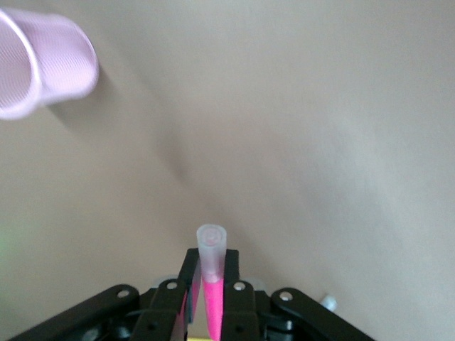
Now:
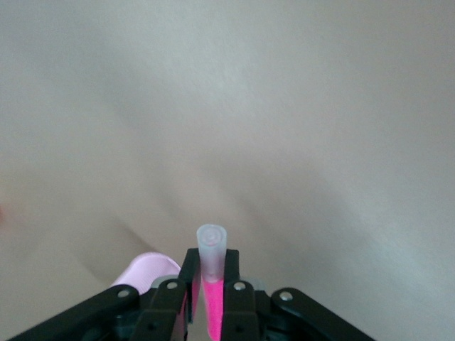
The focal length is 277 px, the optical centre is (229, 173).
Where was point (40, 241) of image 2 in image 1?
out of view
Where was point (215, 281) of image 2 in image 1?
moved
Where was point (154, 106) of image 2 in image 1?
out of view
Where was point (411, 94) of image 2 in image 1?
out of view
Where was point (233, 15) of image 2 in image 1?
out of view
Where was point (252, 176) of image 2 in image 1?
out of view
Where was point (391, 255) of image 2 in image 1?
[344, 44]
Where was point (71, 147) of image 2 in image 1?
out of view
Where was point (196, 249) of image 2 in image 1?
on the gripper
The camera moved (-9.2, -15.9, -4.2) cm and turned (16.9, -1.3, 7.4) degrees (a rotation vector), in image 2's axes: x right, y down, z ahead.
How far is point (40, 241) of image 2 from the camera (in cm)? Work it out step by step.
Match in image 1: out of view, so can't triangulate
Depth ~ 38.1 cm
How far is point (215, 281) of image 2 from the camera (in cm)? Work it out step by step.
Match in image 1: it moved, so can't triangulate
Depth ~ 15.2 cm
